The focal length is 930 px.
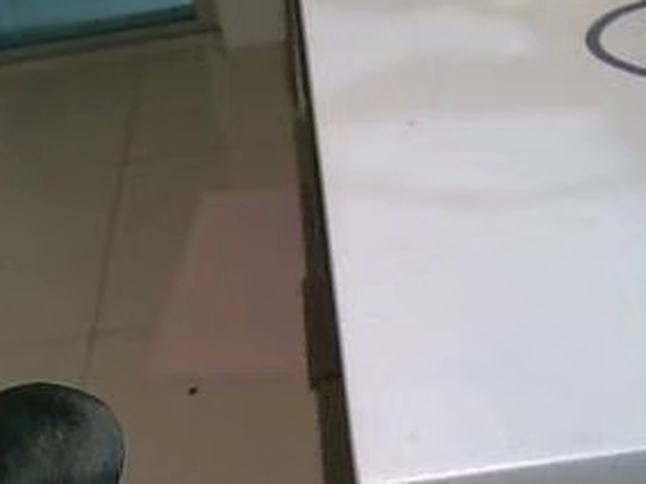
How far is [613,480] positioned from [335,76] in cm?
23.7

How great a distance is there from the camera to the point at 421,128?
0.371 meters

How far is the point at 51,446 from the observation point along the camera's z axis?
8.4 cm

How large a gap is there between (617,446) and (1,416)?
0.609 ft

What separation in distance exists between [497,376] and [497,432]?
2.0 cm

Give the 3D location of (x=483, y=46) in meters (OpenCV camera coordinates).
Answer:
(0.071, -0.086, 0.425)

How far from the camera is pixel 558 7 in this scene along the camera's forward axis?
447 mm

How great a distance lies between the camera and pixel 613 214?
0.309 meters

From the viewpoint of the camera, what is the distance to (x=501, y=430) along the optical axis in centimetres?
24.0

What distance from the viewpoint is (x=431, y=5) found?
0.468 m

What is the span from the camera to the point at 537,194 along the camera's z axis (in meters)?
0.324

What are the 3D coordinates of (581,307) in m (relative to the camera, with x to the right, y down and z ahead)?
(0.076, 0.020, 0.273)

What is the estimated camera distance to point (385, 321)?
0.281 metres

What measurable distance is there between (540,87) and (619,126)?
0.045 meters

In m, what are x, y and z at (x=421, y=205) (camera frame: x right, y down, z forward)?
(0.035, -0.012, 0.328)

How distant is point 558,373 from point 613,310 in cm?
3.1

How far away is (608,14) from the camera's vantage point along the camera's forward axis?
0.433m
